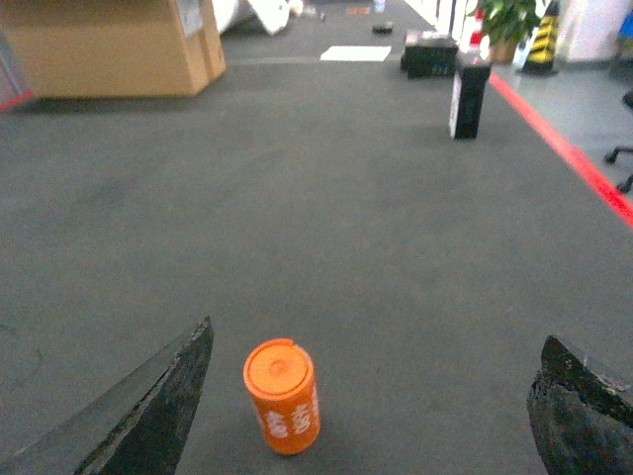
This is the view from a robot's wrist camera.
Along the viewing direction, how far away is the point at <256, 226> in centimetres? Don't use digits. Fifty-four centimetres
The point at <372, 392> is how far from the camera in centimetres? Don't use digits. Thirty-three centimetres
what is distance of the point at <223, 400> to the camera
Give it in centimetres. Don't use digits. Thirty-three centimetres
